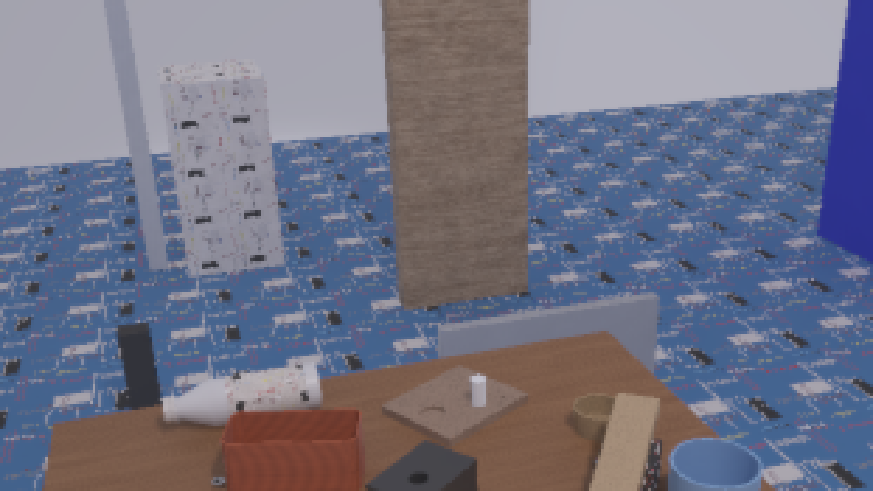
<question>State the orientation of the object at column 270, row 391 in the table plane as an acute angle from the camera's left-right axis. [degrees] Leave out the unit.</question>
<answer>16</answer>
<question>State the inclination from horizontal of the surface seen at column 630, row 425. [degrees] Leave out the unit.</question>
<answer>17</answer>
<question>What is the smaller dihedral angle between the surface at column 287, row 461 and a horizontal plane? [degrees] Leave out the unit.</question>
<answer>90</answer>
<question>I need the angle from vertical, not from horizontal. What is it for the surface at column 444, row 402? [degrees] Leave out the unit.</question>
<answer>86</answer>
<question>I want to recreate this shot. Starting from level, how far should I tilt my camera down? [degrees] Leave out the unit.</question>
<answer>20</answer>
